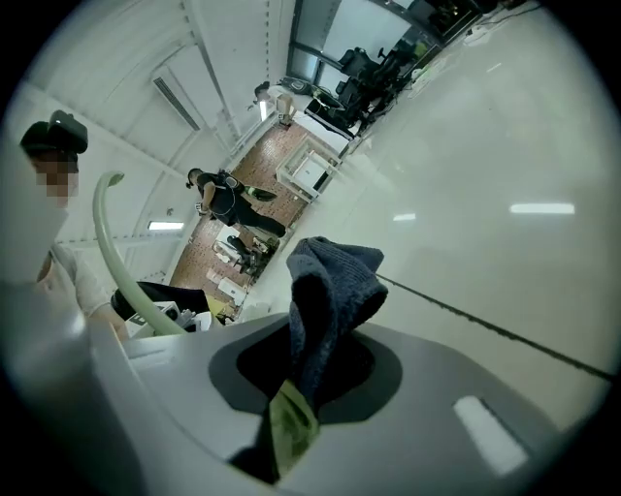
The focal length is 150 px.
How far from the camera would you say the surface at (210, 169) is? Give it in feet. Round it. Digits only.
11

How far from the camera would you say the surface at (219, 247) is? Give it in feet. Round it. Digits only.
11

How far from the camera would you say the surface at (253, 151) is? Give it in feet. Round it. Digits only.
13

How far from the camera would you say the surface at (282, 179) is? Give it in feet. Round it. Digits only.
8

